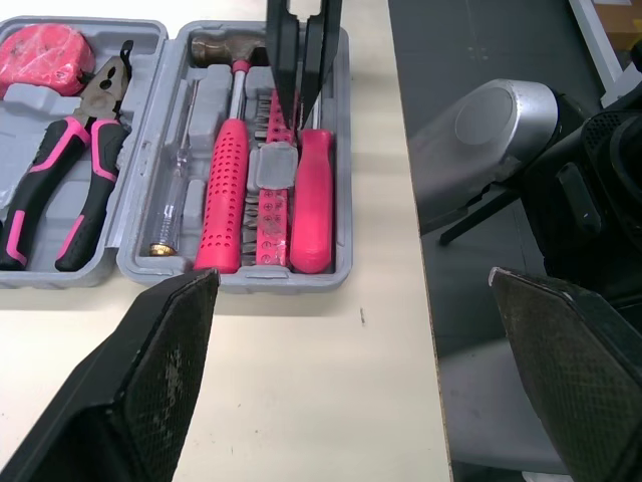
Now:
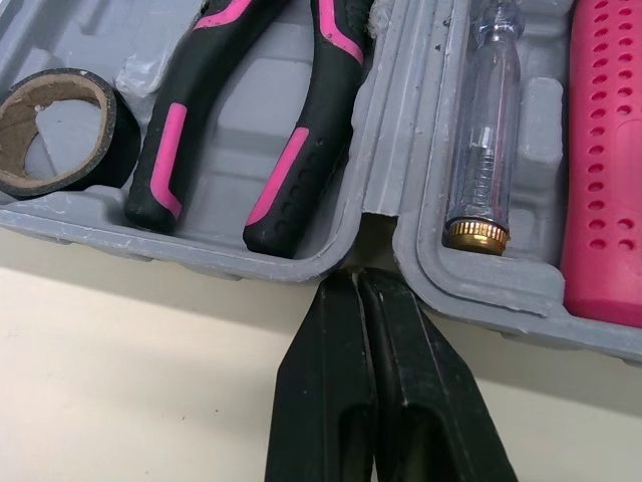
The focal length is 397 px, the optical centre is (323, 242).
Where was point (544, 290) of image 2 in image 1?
[174, 266]
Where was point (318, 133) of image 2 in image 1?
[89, 216]
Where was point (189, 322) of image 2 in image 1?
[34, 313]
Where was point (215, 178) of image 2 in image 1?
[47, 243]
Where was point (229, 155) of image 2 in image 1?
[52, 231]
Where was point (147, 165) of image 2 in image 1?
[5, 240]
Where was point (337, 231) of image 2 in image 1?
[95, 257]
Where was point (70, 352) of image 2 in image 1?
out of view
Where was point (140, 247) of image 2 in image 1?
[3, 277]
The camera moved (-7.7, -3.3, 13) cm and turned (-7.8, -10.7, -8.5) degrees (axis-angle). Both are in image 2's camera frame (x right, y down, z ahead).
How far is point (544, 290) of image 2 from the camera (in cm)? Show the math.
Same point in image 1: (174, 266)
Lens distortion: small
Corrected for the turn = (174, 266) rotated by (7.8, 10.7, 8.5) degrees = (255, 196)
Disparity in x = 255 - 544 = -289 px
Pixels from centre = 255 - 323 = -68 px
Depth = (focal length * move right - pixels from centre * move ahead) / disparity = (397 * (-7.7) - (-68) * 13) / (-289) = (-3056.9 - (-884)) / (-289) = -2172.9 / (-289) = 7.5 cm
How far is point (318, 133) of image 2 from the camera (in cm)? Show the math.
Same point in image 1: (89, 216)
Lens distortion: small
Corrected for the turn = (89, 216) rotated by (7.8, 10.7, 8.5) degrees = (185, 138)
Disparity in x = 185 - 318 = -133 px
Pixels from centre = 185 - 323 = -138 px
Depth = (focal length * move right - pixels from centre * move ahead) / disparity = (397 * (-7.7) - (-138) * 13) / (-133) = (-3056.9 - (-1794)) / (-133) = -1262.9 / (-133) = 9.5 cm
